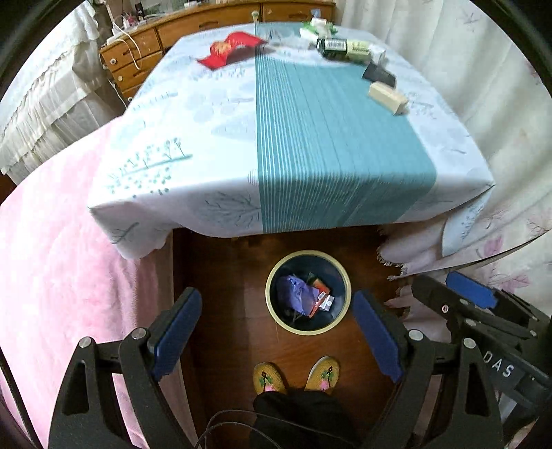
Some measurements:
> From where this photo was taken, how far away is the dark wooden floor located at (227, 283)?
82.5 centimeters
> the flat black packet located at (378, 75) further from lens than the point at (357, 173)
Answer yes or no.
yes
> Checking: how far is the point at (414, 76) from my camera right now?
33.3 centimeters
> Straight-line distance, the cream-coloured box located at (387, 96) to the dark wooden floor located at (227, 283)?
79.9 centimeters
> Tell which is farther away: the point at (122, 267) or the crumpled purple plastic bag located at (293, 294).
the crumpled purple plastic bag located at (293, 294)
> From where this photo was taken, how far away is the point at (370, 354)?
71.5 centimeters
